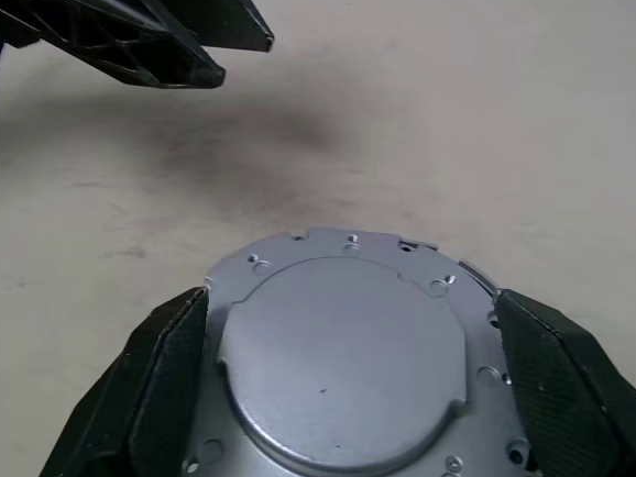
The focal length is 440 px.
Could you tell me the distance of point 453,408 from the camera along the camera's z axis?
87 mm

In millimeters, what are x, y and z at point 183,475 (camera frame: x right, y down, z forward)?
(-25, 44, 79)

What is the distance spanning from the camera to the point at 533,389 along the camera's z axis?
8.3cm

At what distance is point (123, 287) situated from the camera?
147 millimetres

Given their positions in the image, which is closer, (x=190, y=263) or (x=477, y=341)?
(x=477, y=341)

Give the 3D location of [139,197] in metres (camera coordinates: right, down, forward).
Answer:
(-0.073, -0.017, 0.175)

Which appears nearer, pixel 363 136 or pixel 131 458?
pixel 131 458

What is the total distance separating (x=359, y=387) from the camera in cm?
8.7

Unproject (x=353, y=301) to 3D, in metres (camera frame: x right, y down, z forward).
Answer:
(0.008, 0.015, 0.102)

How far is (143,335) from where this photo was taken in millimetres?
76

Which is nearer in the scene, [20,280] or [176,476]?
[176,476]

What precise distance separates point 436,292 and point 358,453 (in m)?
0.04

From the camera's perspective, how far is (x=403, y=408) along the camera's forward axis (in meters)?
0.09

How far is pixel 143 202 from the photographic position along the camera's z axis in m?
0.17

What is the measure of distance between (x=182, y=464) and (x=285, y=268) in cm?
4.9

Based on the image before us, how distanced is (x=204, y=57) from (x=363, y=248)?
6.3cm

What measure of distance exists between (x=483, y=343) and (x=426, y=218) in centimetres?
7.4

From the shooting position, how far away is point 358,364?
91mm

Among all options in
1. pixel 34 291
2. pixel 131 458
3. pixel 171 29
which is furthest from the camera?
pixel 34 291

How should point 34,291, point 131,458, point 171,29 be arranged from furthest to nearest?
point 34,291 → point 171,29 → point 131,458

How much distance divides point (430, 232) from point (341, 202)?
0.04 meters

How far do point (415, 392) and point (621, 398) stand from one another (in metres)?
0.03

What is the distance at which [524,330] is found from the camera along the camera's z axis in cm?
8.7
